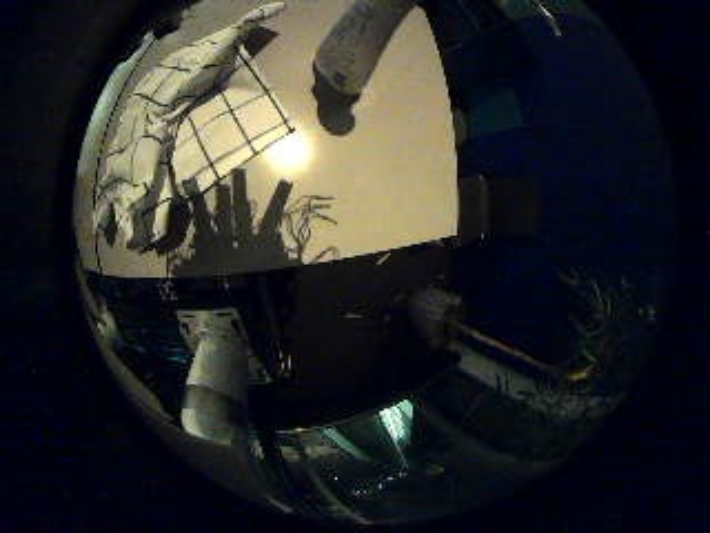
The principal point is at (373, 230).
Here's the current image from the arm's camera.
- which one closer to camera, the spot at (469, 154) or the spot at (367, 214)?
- Between the spot at (469, 154) and the spot at (367, 214), the one closer to the camera is the spot at (367, 214).
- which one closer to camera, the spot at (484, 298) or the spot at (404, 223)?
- Between the spot at (484, 298) and the spot at (404, 223), the one closer to the camera is the spot at (404, 223).
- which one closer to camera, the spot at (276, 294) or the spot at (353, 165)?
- Between the spot at (276, 294) and the spot at (353, 165), the one closer to the camera is the spot at (353, 165).
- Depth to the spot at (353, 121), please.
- The z-distance from the camera to the spot at (353, 121) is 23.5 cm.
